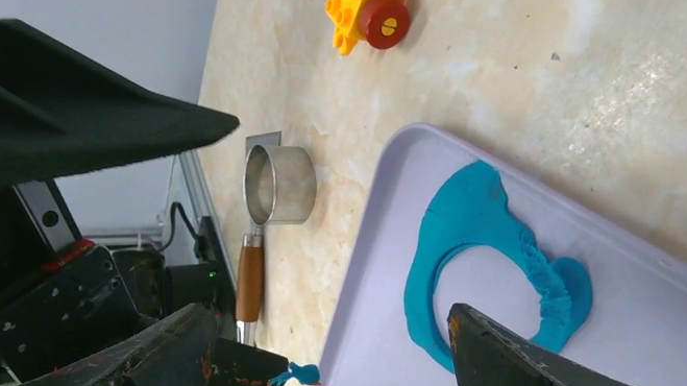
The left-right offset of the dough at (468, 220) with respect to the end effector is 2.6 inches to the right.
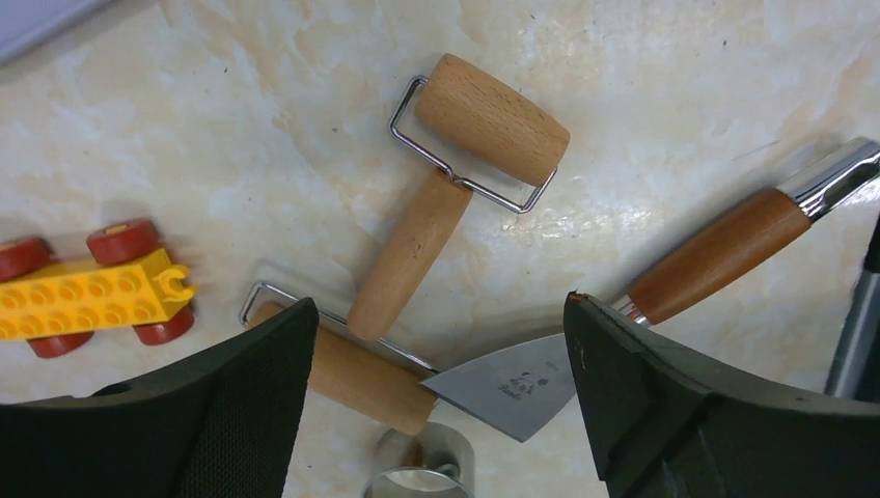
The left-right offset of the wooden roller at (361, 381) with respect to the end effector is 1.8 inches to the left.
